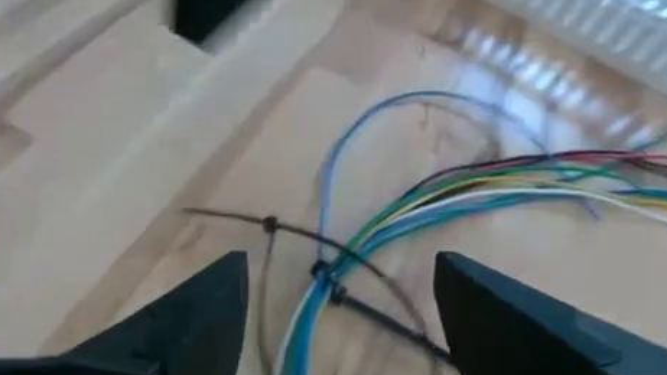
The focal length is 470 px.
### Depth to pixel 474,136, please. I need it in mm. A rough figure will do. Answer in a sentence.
The distance between the camera and pixel 474,136 comes out to 301 millimetres.

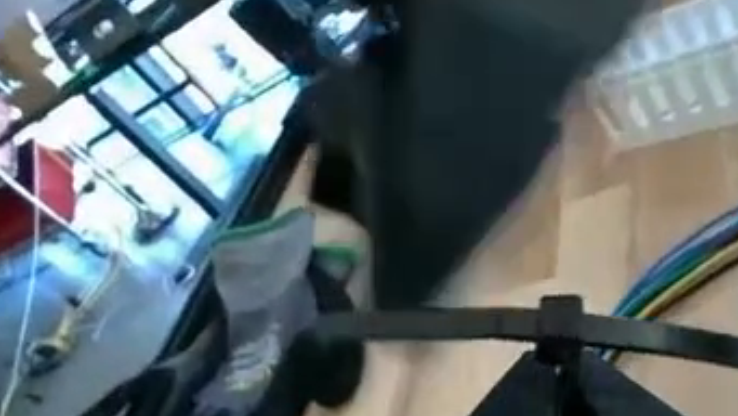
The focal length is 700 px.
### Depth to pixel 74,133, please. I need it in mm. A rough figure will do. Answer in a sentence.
The distance between the camera and pixel 74,133 comes out to 4020 millimetres.

